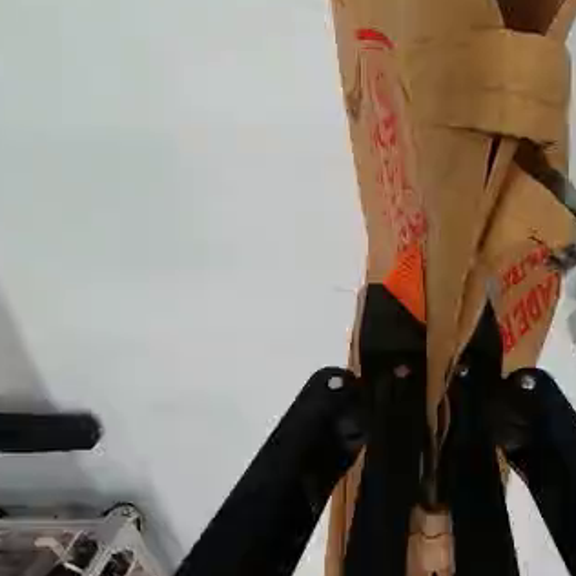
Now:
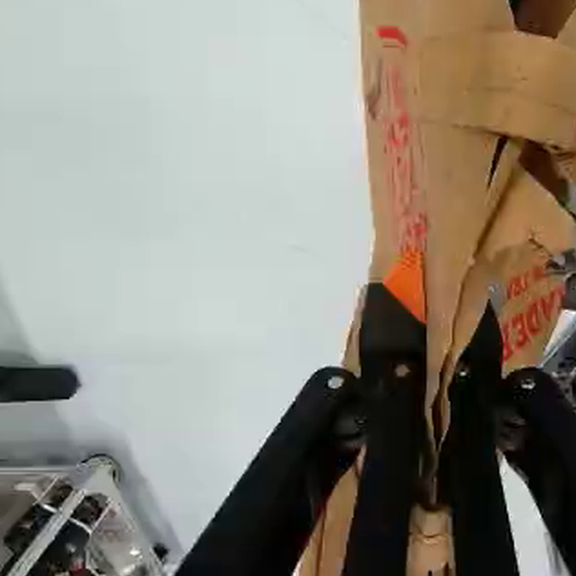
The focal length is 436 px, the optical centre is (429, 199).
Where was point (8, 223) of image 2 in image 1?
[24, 265]
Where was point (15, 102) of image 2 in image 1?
[32, 137]
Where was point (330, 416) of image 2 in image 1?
on the gripper
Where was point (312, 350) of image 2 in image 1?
hidden
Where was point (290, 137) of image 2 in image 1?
[340, 173]
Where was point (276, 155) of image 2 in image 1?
[323, 193]
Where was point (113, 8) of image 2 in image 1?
[144, 33]
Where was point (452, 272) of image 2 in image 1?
moved
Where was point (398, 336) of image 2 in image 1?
on the gripper
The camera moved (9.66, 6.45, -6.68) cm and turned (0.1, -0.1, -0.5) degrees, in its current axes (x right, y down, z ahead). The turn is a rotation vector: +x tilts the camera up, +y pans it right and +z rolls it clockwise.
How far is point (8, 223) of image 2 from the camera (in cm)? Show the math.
Same point in image 1: (24, 265)
Lens distortion: too large to triangulate
Estimated depth ≈ 80.7 cm
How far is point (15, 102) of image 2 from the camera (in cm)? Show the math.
Same point in image 1: (32, 137)
Lens distortion: too large to triangulate
Estimated depth ≈ 72.2 cm
